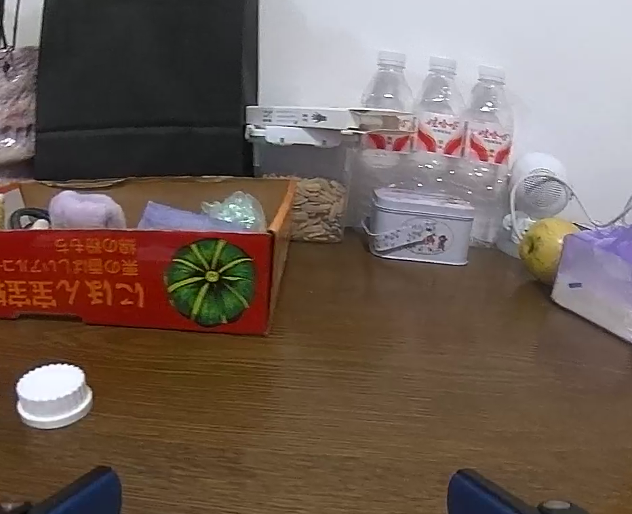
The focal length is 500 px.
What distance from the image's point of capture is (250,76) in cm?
54.1

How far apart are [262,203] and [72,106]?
0.827 feet

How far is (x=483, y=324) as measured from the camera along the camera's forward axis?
0.377m

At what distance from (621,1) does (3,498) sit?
81.8cm

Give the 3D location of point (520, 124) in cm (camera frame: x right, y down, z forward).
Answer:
(26.4, -18.1, 60.6)

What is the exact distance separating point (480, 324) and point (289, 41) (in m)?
0.420

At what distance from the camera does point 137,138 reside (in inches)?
20.51

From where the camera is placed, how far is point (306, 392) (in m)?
0.269

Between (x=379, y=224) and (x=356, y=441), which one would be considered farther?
(x=379, y=224)

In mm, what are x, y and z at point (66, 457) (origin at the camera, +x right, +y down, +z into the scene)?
(-115, 88, 197)

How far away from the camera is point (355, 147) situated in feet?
1.735

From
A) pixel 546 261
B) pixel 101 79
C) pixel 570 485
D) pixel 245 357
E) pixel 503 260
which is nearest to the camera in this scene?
pixel 570 485

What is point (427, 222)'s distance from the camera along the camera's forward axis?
513 millimetres

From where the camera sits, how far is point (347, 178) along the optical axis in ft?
1.784

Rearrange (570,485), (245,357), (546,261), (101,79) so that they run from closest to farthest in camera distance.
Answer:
(570,485)
(245,357)
(546,261)
(101,79)

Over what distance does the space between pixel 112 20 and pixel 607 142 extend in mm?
635

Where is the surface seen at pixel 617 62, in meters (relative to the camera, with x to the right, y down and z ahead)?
(0.410, -0.287, 0.568)

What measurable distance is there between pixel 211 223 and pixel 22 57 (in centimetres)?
34.6

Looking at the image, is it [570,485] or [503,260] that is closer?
[570,485]

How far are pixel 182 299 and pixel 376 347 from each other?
0.428 ft

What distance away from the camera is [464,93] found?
0.597 metres

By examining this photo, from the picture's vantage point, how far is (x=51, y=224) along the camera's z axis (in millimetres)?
326

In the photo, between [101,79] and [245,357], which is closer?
[245,357]
